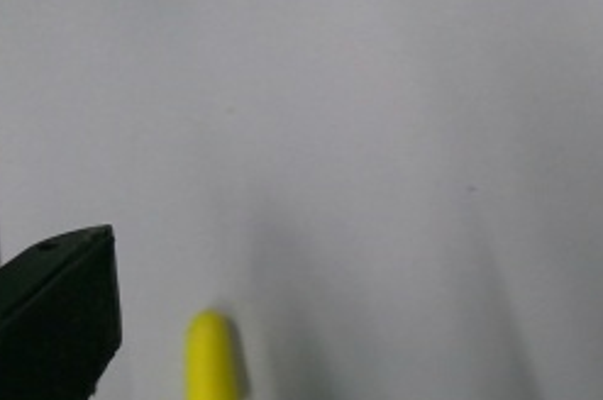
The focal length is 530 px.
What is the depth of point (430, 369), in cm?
13.1
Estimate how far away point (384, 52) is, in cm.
15.6
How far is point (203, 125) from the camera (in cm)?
15.6
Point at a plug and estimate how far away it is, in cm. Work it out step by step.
Pixel: (213, 364)
Edges: (186, 363), (238, 363)
Size in the image = 238 - 186 = 52 px
Actual size ≈ 1.2 cm
Distance = focal length × actual size / size in the image = 530 × 1.2 / 52 = 12.2 cm
